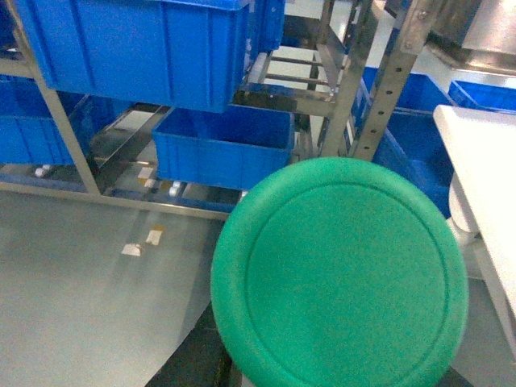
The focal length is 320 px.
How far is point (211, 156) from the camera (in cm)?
97.9
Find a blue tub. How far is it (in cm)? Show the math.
Location: (194, 140)
Edge pixels: (153, 137), (289, 154)
Size in pixels = √((289 − 153)² + (154 − 137)²) = 137 px
True size ≈ 40.6 cm
Distance = focal length × true size / size in pixels = 320 × 40.6 / 137 = 94.8 cm
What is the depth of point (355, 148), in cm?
78.8
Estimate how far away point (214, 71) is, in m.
0.503
